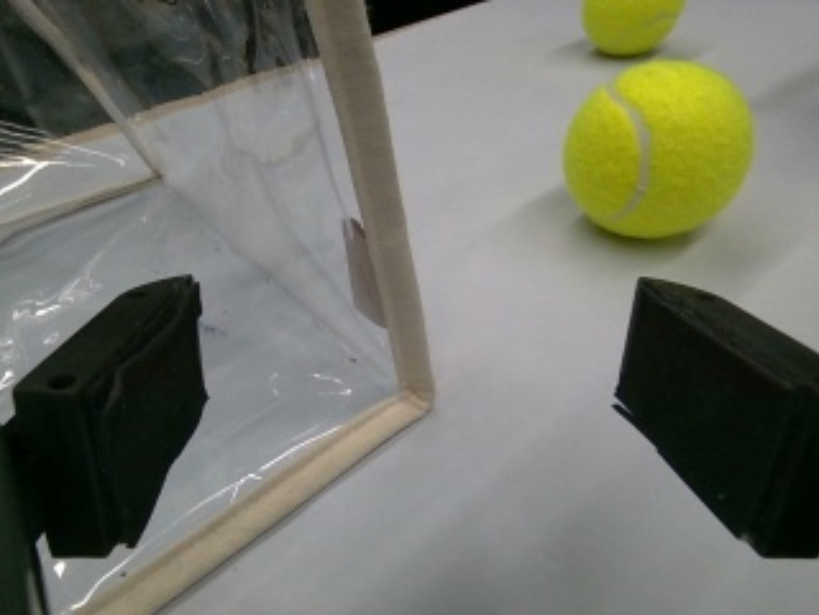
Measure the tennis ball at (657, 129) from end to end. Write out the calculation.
Real span ≈ 6.4 cm
Edge pixels: (657, 62), (657, 237)
Span in pixels = 237 - 62 = 175 px
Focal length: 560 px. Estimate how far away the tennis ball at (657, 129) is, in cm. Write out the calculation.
Depth = focal length * real span / span in pixels = 560 * 6.4 / 175 = 20.5 cm
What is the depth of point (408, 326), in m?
0.161
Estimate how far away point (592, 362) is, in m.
0.185
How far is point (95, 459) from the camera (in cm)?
6.8
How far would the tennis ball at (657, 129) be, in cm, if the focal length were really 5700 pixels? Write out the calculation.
Depth = focal length * real span / span in pixels = 5700 * 6.4 / 175 = 208.5 cm
